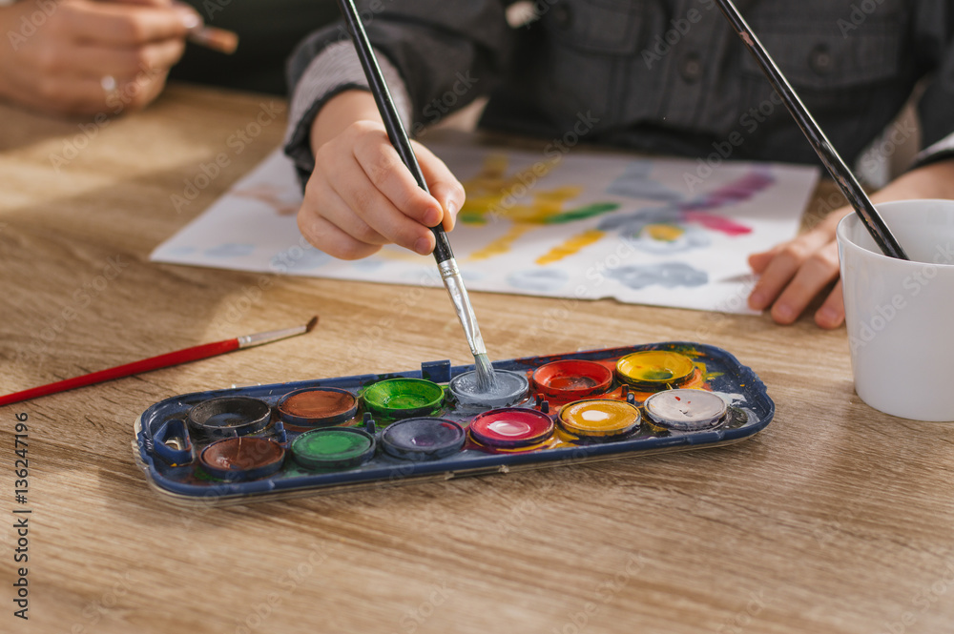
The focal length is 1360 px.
Guess how far the blue paint pan at (x=423, y=439) is from the lens.
About 0.505 metres.
Of the blue plastic paint tray at (x=443, y=422) and the striped sleeve cuff at (x=326, y=87), which has the smaller depth?
The blue plastic paint tray.
Give me the range from the camera to the shirt pocket at (x=829, y=54).
About 0.797 metres.
Is the white paper at (x=538, y=229) at less than 0.36 metres from the camera?
No.
